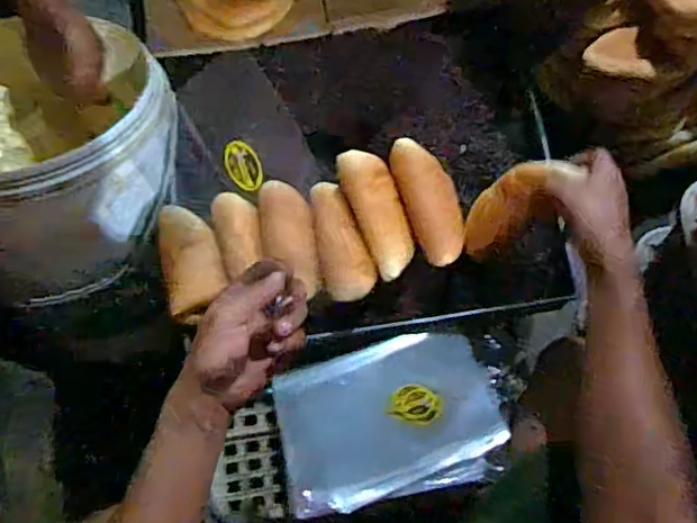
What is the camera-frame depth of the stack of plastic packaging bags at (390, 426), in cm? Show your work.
Edge pixels: (282, 453), (497, 394)
True size parallel to the image plane ≈ 24.8 cm
Size in the image = sqrt((497 - 282)^2 + (453 - 394)^2) = 223 px
Focal length ≈ 630 px
Distance from the camera = focal length * true size / size in the image = 630 * 24.8 / 223 = 70.1 cm
